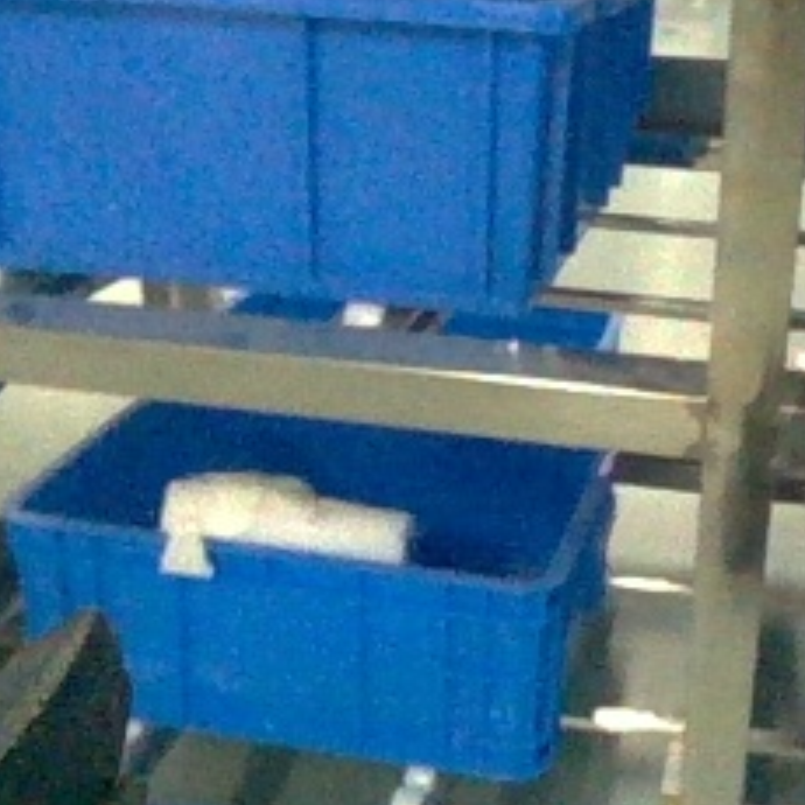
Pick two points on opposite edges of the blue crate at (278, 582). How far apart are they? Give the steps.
Real span ≈ 40.7 cm
Opposite edges: (15, 550), (570, 619)
Span in the image = √((570 - 15)² + (619 - 550)²) = 559 px
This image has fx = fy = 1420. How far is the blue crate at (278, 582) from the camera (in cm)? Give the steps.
Depth = focal length × real span / span in the image = 1420 × 40.7 / 559 = 103.4 cm
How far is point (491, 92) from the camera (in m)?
0.740
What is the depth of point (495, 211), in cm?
76.6
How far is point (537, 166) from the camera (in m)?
0.758
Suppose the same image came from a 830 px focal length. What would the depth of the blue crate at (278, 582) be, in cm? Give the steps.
Depth = focal length × real span / span in the image = 830 × 40.7 / 559 = 60.4 cm
